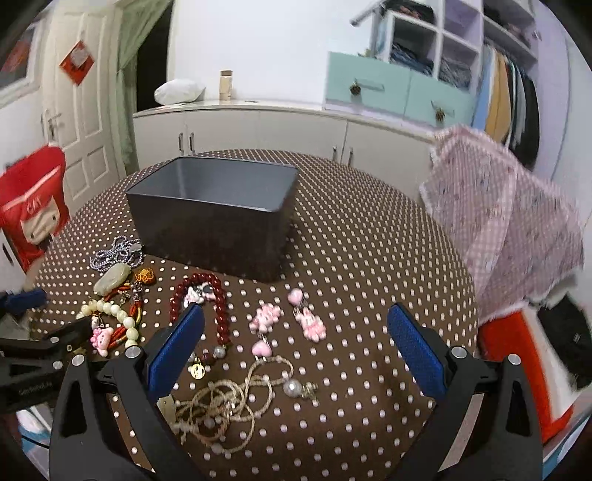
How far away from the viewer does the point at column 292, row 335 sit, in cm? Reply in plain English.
14.9 cm.
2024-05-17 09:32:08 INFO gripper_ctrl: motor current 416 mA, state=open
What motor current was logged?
416 mA
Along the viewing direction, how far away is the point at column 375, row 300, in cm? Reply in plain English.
17.8 cm.
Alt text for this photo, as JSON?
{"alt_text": "Robot grippers over a round table with a polka-dot cloth, holding a dark bin and assorted beaded jewelry"}
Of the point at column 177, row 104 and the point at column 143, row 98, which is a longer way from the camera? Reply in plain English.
The point at column 143, row 98 sits farther back.
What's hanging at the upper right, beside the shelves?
Clothes
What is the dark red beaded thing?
A beaded bracelet
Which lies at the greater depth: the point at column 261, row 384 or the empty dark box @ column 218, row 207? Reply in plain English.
I think the empty dark box @ column 218, row 207.
